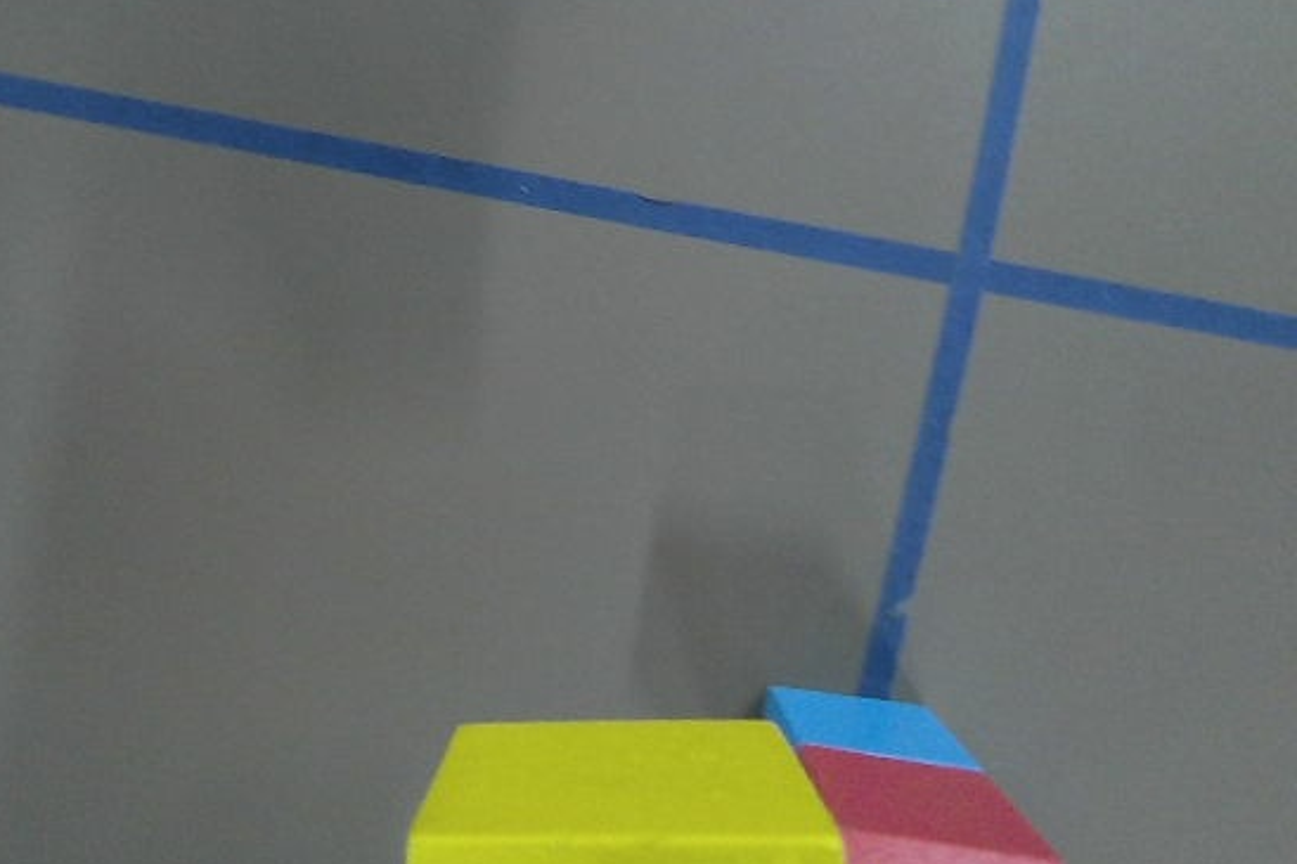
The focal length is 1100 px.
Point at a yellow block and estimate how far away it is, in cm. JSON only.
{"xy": [547, 820], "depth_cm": 14.5}
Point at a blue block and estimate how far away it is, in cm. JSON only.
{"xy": [883, 727], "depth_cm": 30.7}
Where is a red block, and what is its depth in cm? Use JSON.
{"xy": [936, 839], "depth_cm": 24.1}
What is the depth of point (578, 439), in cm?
33.3
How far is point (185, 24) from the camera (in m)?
0.334
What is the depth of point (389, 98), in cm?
33.2
